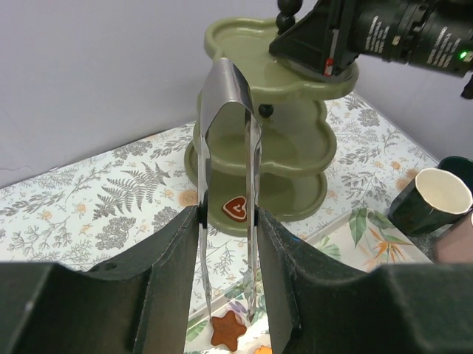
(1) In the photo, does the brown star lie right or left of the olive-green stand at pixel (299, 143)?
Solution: Left
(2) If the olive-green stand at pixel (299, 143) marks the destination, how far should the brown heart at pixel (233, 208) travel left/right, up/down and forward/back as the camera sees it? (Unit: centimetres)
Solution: Right by 9.9 centimetres, up by 10.6 centimetres and back by 7.7 centimetres
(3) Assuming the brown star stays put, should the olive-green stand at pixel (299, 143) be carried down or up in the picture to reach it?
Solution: Down
